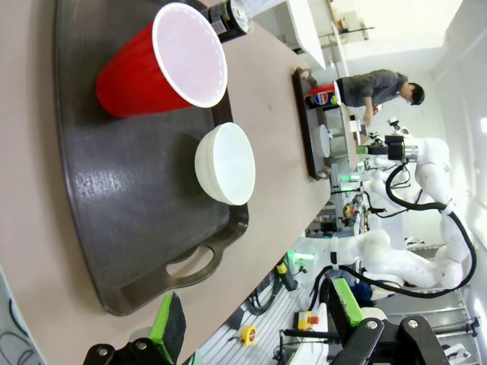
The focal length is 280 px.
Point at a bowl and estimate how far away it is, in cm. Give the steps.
Pixel: (224, 159)
Edges: (225, 123), (225, 202)
Apparent size = 202 - 123 = 79 px
Physical size ~ 10.2 cm
Depth = focal length * physical size / apparent size = 280 * 10.2 / 79 = 36.2 cm
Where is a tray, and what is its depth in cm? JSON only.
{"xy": [144, 213], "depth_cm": 29.1}
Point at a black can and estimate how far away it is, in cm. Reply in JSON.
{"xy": [230, 22], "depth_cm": 38.9}
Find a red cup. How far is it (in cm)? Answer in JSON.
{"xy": [186, 75], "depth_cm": 24.1}
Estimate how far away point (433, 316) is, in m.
3.292
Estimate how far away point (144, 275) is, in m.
0.280
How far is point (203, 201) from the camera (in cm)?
38.8
